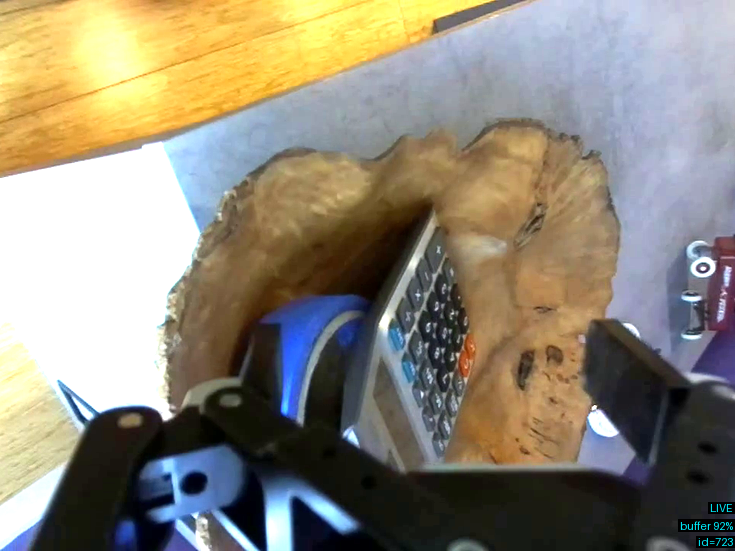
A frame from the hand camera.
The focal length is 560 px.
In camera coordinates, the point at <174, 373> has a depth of 17 cm.
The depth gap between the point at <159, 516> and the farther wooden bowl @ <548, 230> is 23 cm.
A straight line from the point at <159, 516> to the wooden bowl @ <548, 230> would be 28 cm long.
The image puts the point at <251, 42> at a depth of 105 cm.
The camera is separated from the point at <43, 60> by 81 cm.
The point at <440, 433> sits 26 cm from the camera.
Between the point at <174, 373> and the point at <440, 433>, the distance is 13 cm.
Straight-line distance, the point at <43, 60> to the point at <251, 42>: 38 cm.
